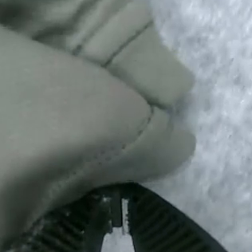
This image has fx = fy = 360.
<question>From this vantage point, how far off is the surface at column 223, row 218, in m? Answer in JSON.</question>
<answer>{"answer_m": 0.129}</answer>
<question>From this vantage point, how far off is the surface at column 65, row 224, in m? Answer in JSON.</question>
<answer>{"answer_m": 0.107}</answer>
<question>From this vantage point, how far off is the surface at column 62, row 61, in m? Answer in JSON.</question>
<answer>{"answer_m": 0.106}</answer>
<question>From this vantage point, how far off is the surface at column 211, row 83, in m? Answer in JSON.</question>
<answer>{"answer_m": 0.114}</answer>
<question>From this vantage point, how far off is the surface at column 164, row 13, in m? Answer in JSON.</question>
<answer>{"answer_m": 0.107}</answer>
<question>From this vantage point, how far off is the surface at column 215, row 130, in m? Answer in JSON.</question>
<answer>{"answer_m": 0.119}</answer>
